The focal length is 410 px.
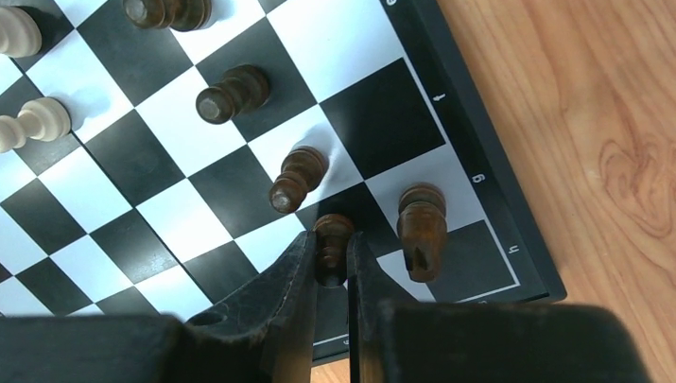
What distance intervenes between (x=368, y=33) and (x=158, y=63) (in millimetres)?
74

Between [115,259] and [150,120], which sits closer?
[150,120]

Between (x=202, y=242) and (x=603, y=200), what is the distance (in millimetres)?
160

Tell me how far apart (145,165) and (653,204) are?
0.193 m

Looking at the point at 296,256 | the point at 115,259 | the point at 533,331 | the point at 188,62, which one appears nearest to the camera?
the point at 533,331

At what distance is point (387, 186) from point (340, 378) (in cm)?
13.0

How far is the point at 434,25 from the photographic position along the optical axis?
0.119 meters

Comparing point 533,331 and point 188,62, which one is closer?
point 533,331

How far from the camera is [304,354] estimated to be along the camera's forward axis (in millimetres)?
106

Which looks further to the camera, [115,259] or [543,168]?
[115,259]

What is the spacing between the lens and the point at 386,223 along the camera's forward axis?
152mm

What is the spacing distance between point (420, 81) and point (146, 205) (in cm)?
12.2

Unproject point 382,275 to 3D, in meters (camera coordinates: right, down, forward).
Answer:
(0.011, 0.021, 0.100)

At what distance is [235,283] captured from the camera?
0.182 meters

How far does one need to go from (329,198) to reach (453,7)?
7.7cm

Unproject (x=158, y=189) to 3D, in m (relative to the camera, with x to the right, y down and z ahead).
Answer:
(-0.073, -0.001, 0.167)

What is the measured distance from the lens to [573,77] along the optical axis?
0.131 metres

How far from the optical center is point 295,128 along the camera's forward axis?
0.466 ft

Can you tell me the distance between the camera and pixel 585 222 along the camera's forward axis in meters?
0.153

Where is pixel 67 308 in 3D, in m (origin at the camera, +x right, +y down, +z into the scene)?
(-0.142, 0.062, 0.214)

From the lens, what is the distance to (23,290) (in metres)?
0.215

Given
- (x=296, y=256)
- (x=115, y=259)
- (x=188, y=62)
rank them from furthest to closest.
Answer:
(x=115, y=259)
(x=188, y=62)
(x=296, y=256)

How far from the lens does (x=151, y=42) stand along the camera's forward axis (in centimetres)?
13.9
